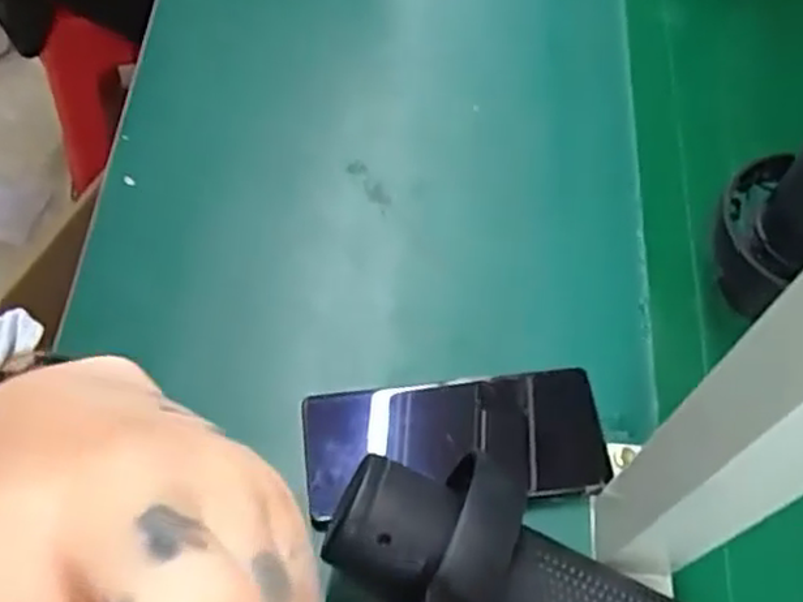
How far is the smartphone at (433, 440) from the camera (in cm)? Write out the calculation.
Edges: (304, 464), (599, 422)
Physical size parallel to the image plane ≈ 16.5 cm
Size in pixels = √((599 − 304)² + (464 − 422)²) = 298 px
Focal length ≈ 850 px
Distance from the camera = focal length × physical size ÷ size in pixels = 850 × 16.5 ÷ 298 = 47.1 cm
